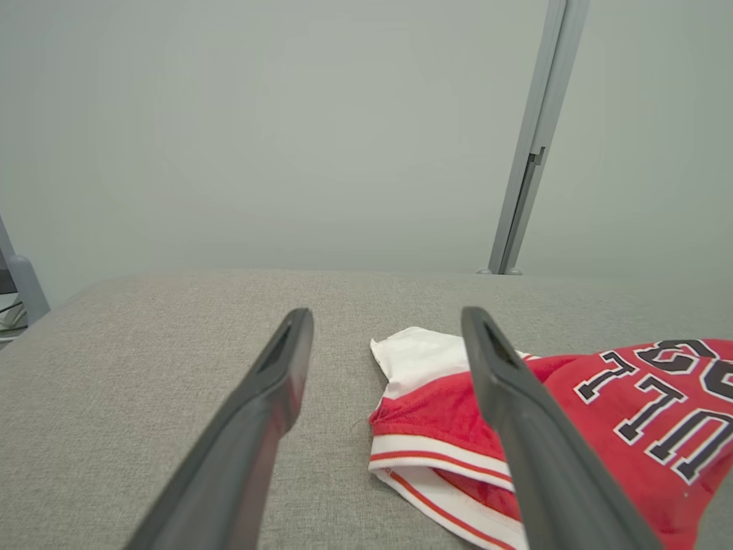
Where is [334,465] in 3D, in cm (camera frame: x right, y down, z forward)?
(-2.0, 12.1, 23.2)

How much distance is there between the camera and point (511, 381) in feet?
0.24

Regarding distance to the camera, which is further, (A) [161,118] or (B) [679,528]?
(A) [161,118]

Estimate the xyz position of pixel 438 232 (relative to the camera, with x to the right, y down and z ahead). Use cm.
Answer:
(15.2, -8.8, 78.0)

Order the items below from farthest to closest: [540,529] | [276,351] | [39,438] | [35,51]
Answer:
[35,51], [39,438], [276,351], [540,529]

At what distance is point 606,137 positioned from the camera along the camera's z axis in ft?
2.29

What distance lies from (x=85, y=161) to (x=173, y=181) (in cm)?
15.0

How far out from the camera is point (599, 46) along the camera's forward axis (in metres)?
0.63

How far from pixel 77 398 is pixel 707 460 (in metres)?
0.42

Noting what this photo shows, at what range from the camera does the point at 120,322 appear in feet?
1.24

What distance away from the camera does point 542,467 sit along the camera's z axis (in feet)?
0.19

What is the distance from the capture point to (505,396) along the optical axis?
7.2 centimetres

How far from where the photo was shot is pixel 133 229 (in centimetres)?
76.0

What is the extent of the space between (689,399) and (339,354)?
25.8 cm

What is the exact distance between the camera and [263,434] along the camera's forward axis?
0.07 m

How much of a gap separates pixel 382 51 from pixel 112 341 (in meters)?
0.58

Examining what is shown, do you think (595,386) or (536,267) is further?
(536,267)
